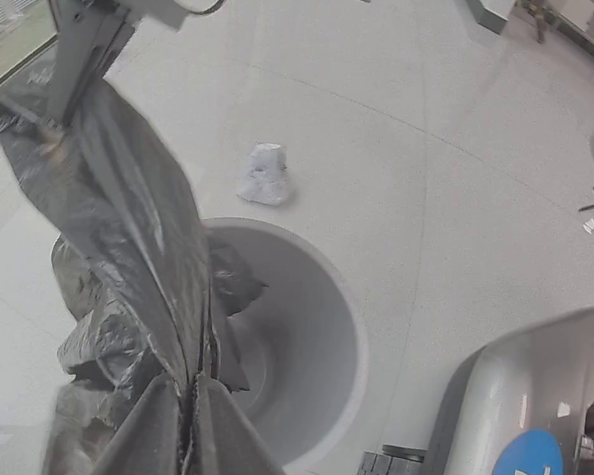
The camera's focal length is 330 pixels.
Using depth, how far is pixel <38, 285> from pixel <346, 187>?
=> approx. 60.3 cm
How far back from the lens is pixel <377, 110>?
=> approx. 84.2 cm
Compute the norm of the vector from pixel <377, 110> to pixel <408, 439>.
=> approx. 71.7 cm
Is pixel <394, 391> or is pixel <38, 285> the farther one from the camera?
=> pixel <394, 391>
